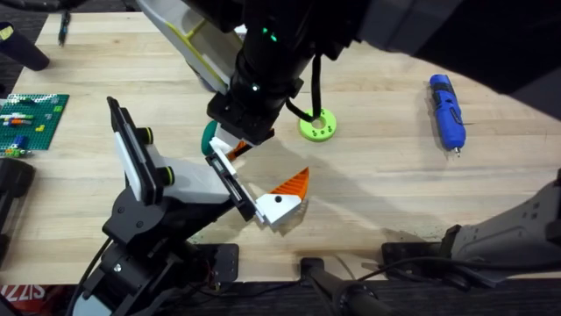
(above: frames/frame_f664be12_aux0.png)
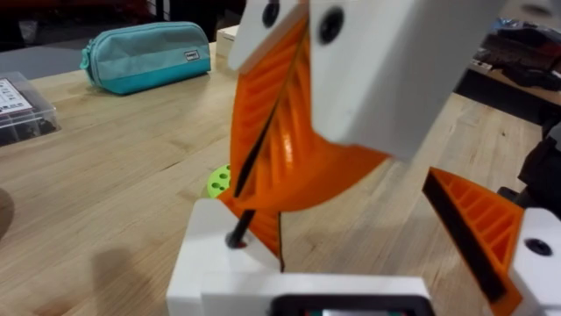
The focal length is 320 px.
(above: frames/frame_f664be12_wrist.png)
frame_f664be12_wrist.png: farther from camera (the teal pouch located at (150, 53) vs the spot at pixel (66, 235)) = the teal pouch located at (150, 53)
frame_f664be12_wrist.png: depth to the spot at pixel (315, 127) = 69 mm
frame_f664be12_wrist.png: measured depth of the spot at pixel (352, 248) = 360 mm
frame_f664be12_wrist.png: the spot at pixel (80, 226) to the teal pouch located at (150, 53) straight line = 324 mm
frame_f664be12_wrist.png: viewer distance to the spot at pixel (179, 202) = 373 mm
